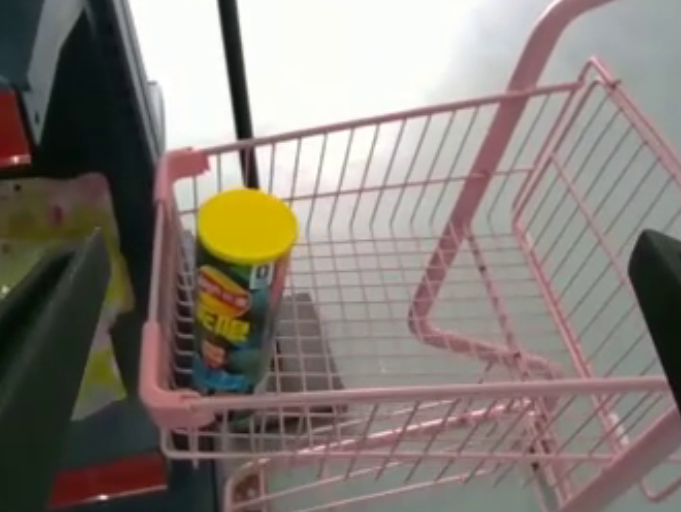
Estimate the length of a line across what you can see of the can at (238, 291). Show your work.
True size ≈ 6.0 cm
Endpoints: (197, 290), (282, 293)
Size in the image = √((282 - 197)² + (293 - 290)²) = 85 px
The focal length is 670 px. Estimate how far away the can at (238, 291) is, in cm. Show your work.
Depth = focal length × true size / size in the image = 670 × 6.0 / 85 = 47.3 cm
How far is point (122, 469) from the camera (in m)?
0.687
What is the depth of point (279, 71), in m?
2.192
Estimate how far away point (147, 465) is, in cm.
68.9
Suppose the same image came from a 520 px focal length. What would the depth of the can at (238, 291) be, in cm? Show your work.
Depth = focal length × true size / size in the image = 520 × 6.0 / 85 = 36.7 cm
